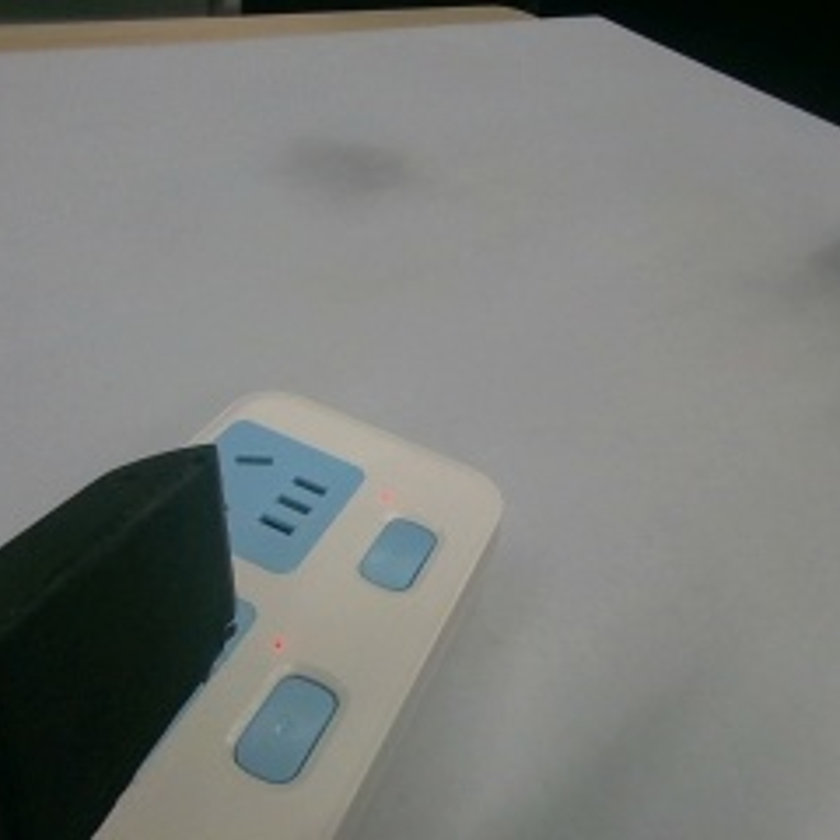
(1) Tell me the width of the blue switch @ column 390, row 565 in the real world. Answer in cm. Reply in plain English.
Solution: In reality, the blue switch @ column 390, row 565 is 1.2cm wide.
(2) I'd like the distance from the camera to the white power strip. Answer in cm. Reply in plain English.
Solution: Looking through the camera, the white power strip is about 16.6cm away.
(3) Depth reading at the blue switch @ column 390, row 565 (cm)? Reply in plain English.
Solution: The camera depth at the blue switch @ column 390, row 565 is 15.8cm.
